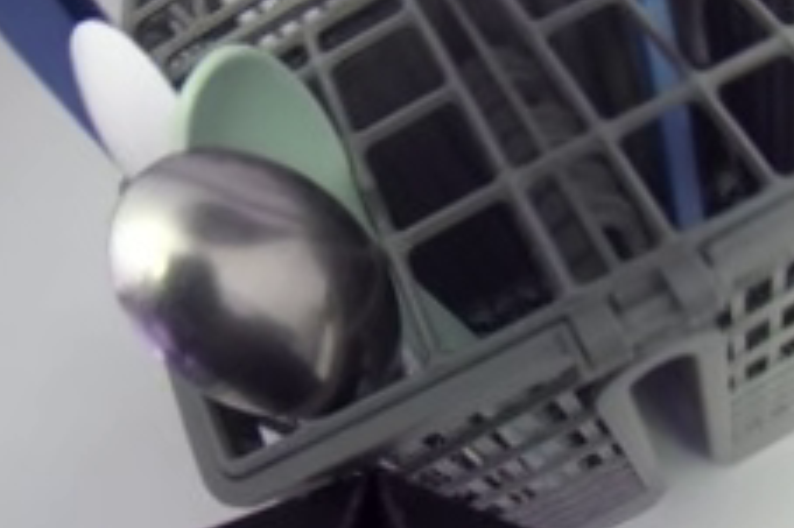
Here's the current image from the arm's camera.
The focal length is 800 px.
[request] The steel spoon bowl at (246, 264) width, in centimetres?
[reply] ~3.8 centimetres
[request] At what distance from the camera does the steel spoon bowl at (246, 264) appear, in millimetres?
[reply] ~90 millimetres
